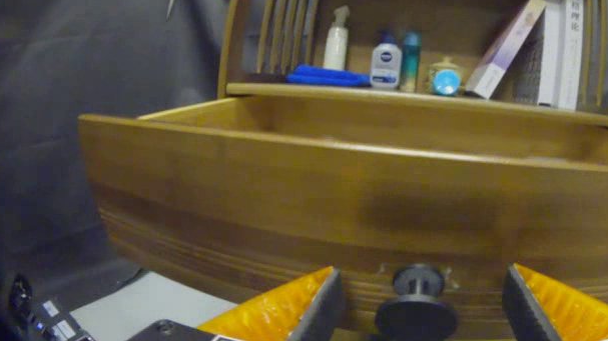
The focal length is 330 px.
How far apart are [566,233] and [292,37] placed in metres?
0.59

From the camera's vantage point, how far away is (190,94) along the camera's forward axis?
117.0 cm

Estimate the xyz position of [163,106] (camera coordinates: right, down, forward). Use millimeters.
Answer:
(-555, -253, 1147)

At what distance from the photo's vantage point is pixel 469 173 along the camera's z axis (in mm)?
120

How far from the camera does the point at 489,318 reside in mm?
139

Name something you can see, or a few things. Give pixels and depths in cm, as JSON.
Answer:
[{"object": "dark round knob", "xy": [416, 314], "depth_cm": 11.7}, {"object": "countertop", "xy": [422, 96], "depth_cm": 34.3}, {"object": "white spray bottle", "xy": [336, 40], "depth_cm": 63.5}]

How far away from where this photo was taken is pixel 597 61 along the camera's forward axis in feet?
1.10

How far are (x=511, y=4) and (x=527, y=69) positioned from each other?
0.21m

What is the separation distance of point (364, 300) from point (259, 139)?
10.4 centimetres

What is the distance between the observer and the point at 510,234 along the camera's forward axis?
4.80 inches

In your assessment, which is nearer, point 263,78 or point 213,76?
point 263,78

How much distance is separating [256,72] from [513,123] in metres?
0.39

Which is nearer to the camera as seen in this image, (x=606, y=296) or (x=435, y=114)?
(x=606, y=296)

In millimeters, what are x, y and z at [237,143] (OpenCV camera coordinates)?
(-32, -14, 152)

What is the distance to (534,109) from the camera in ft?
0.99

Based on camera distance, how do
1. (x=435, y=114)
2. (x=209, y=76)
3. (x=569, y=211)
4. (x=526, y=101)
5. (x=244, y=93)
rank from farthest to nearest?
(x=209, y=76) → (x=526, y=101) → (x=244, y=93) → (x=435, y=114) → (x=569, y=211)

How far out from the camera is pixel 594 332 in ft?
0.20

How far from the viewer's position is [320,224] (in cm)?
15.1
